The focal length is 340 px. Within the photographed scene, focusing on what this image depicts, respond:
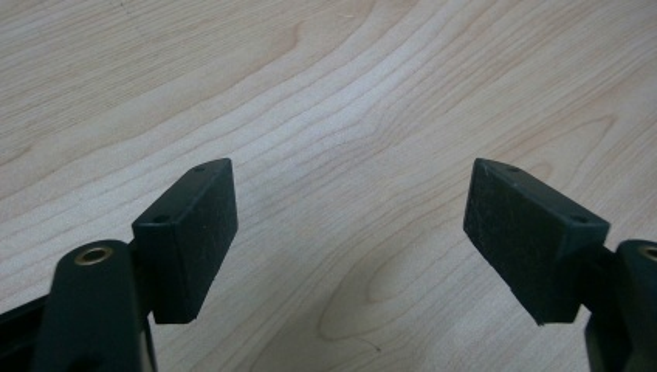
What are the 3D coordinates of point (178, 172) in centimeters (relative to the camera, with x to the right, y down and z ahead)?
(-6.1, -0.6, 13.7)

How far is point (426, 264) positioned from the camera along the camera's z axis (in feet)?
0.424

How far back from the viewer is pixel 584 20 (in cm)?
19.3

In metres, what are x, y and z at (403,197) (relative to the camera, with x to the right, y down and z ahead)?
(0.031, 0.005, 0.140)

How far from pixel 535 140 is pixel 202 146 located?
5.94 inches

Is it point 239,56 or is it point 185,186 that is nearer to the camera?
point 185,186

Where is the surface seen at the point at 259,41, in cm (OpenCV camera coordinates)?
(-3.5, -7.3, 16.8)

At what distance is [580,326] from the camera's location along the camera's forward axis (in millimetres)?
122

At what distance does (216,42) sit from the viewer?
0.544ft

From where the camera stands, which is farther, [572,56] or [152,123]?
[572,56]

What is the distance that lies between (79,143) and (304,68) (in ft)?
0.337

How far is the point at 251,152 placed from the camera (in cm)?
14.3

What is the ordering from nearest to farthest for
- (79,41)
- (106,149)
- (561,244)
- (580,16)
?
(561,244) → (106,149) → (79,41) → (580,16)

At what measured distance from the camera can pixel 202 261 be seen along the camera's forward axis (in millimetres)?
81

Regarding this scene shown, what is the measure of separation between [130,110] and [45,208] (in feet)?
0.167

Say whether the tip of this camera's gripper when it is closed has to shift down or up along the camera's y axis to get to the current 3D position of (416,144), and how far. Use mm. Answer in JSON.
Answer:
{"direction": "up", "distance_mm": 20}

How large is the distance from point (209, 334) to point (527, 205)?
105 millimetres

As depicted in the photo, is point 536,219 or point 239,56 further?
point 239,56

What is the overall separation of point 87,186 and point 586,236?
162mm

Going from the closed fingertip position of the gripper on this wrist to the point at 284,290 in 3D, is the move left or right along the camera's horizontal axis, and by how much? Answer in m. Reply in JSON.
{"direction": "left", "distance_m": 0.026}

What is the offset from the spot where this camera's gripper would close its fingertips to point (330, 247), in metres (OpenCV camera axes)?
(-0.009, 0.021, 0.018)

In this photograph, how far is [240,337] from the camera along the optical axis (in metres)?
0.115

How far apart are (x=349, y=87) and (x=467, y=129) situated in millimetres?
58

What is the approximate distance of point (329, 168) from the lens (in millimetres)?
143

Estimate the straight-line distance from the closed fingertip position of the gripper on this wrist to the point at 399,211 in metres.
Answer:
0.033

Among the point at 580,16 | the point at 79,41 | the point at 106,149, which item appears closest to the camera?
the point at 106,149

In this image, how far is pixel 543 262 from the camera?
2.97 inches
